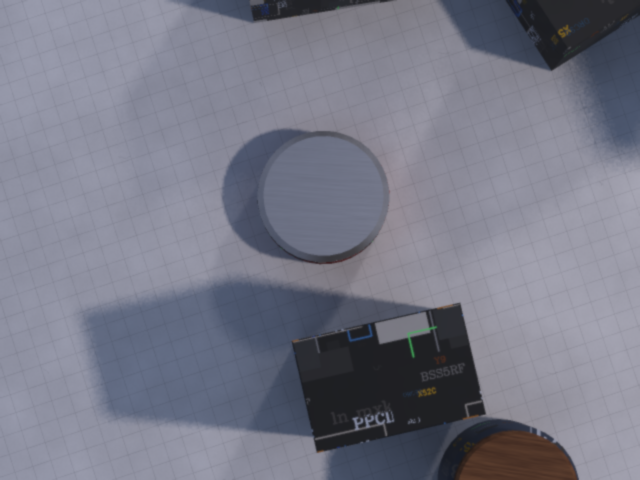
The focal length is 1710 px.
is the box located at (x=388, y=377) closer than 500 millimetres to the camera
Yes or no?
no
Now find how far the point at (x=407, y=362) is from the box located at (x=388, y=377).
14 millimetres
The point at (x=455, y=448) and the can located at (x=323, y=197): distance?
180 millimetres
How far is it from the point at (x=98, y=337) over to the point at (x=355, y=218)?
188 millimetres
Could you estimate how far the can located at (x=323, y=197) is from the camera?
1096 millimetres
